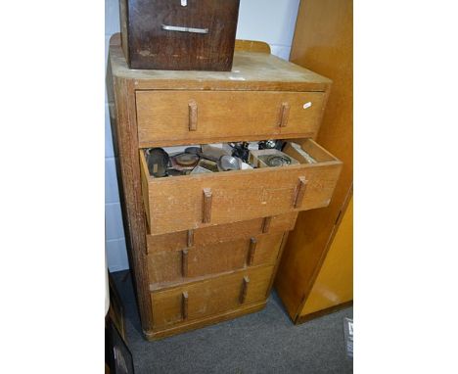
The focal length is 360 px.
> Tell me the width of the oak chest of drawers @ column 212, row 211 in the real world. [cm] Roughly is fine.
Around 81 cm
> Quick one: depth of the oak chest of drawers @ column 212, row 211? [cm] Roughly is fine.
Around 130 cm
